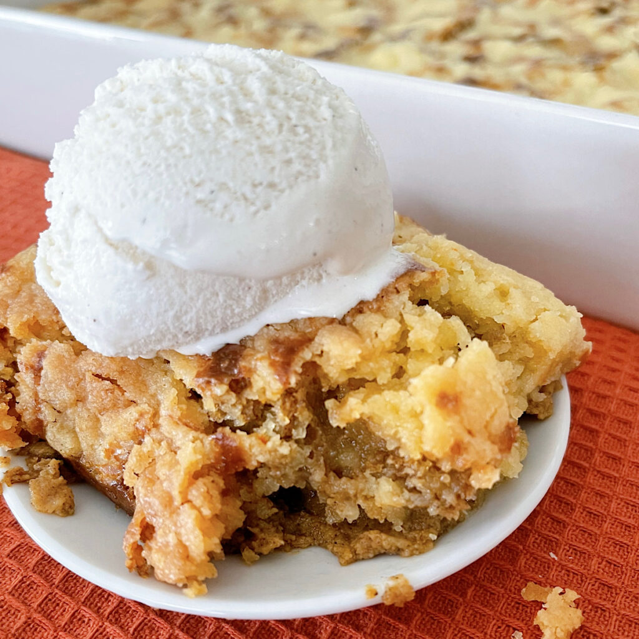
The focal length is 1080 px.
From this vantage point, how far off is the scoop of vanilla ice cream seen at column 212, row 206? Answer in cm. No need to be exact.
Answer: It's about 17 centimetres away.
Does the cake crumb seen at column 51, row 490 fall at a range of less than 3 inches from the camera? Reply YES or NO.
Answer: NO.
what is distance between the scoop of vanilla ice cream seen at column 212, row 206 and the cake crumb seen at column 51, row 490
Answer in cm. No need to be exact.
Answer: Roughly 6 centimetres.
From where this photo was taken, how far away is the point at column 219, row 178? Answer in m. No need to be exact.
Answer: 0.17 metres, roughly.
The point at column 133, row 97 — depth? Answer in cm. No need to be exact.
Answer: I'd estimate 18 centimetres.
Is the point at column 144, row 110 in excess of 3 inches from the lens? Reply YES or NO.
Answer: YES.
